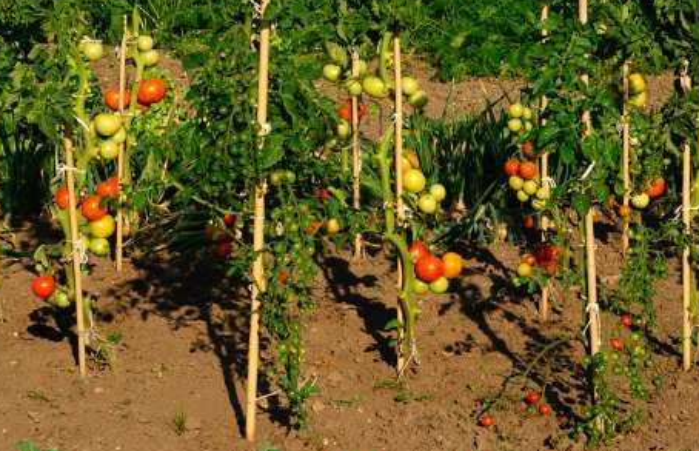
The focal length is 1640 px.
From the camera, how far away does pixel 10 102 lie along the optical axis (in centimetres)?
542

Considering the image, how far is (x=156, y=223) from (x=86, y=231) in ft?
3.96

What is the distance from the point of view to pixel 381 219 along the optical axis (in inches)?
249

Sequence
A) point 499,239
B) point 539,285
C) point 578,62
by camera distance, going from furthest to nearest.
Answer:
point 499,239, point 539,285, point 578,62

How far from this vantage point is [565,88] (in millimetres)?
5000

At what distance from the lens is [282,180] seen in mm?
5034

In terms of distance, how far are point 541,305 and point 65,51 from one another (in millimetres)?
2012

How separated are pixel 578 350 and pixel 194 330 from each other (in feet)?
4.61

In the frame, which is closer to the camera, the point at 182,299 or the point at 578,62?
the point at 578,62

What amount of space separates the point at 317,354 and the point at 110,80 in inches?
139

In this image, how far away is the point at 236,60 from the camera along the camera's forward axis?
495 cm

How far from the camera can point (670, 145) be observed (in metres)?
5.25

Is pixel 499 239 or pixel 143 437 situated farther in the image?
pixel 499 239

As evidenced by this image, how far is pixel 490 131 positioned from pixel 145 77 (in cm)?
168

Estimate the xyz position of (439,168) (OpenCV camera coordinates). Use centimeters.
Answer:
(39, -25, 715)

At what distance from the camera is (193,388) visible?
5585mm

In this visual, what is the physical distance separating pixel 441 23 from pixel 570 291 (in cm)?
308

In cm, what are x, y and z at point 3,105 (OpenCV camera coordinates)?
(-114, -40, 546)

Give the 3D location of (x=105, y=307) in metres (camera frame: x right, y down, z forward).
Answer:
(-0.92, 0.31, 6.26)

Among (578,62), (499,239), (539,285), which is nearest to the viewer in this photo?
(578,62)

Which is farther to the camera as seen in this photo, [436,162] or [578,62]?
[436,162]

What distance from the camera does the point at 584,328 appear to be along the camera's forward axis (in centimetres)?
523

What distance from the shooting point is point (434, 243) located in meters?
6.58
